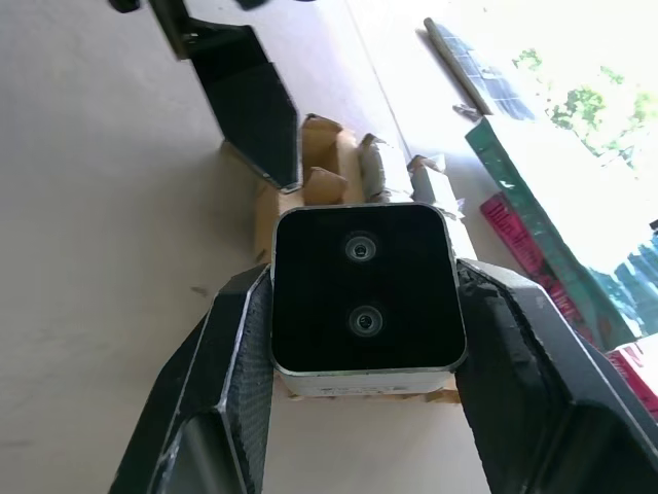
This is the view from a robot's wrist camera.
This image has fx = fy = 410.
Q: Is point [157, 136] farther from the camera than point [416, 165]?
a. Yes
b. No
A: b
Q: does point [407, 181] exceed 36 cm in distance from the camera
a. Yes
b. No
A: b
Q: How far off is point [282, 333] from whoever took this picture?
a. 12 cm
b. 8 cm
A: b
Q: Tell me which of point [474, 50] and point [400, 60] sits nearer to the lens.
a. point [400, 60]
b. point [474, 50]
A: a
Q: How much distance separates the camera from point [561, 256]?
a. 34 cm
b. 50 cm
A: a
